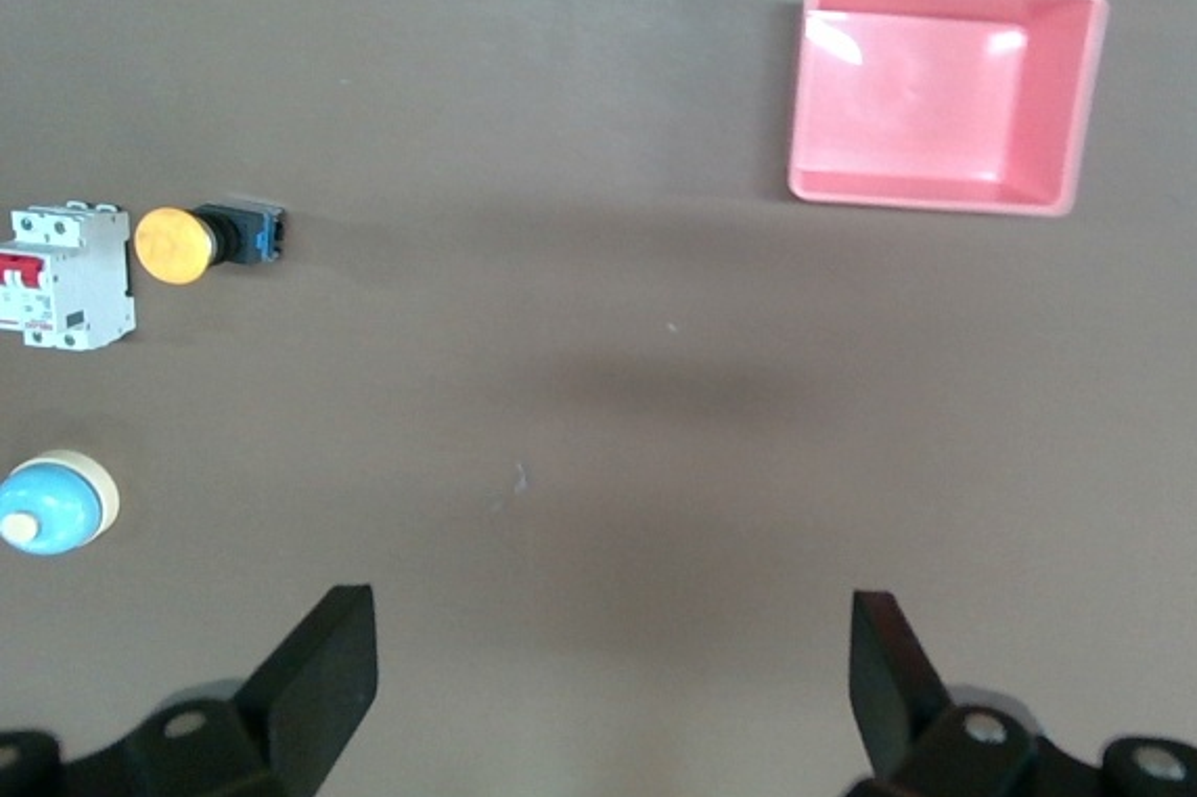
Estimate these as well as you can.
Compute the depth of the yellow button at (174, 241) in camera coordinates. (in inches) Approximately 16.1 inches.
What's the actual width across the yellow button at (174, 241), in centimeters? Looks like 4.0 centimeters.
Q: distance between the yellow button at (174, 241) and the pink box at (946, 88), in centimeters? Around 42.7 centimeters.
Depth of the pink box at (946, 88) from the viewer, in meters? Maybe 0.468 meters.
